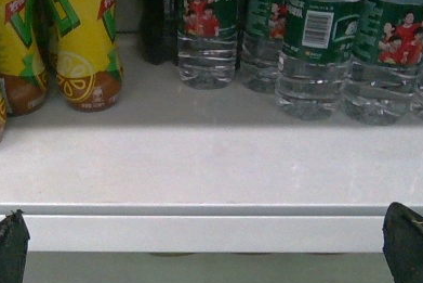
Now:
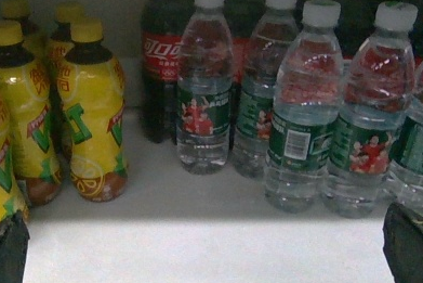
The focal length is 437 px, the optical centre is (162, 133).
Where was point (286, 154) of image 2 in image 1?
[304, 43]
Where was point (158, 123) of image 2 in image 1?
[157, 38]
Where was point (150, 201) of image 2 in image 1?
[148, 111]
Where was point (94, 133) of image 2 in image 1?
[83, 20]
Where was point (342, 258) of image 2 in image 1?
[371, 160]
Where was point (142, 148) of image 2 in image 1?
[139, 66]
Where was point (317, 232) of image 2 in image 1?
[340, 137]
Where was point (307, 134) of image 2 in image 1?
[330, 15]
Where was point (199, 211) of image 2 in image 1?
[203, 120]
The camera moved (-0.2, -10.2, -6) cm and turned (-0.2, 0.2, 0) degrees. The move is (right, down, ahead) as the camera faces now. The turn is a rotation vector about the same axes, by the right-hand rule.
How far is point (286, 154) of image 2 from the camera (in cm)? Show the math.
Same point in image 1: (304, 43)
Lens distortion: small
Without the rotation = (304, 43) rotated by (0.2, -0.2, 0) degrees = (302, 42)
Parallax in y = 42 - 154 = -112 px
Pixels from centre = 42 - 133 = -91 px
Depth = (focal length * move down - pixels from centre * move ahead) / parallax = (437 * (-10.2) - (-91) * (-6)) / (-112) = (-4457.4 - 546) / (-112) = -5003.4 / (-112) = 44.7 cm
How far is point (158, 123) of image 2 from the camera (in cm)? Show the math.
Same point in image 1: (157, 38)
Lens distortion: small
Without the rotation = (157, 38) rotated by (0.2, -0.2, 0) degrees = (155, 36)
Parallax in y = 36 - 123 = -87 px
Pixels from centre = 36 - 133 = -97 px
Depth = (focal length * move down - pixels from centre * move ahead) / parallax = (437 * (-10.2) - (-97) * (-6)) / (-87) = (-4457.4 - 582) / (-87) = -5039.4 / (-87) = 57.9 cm
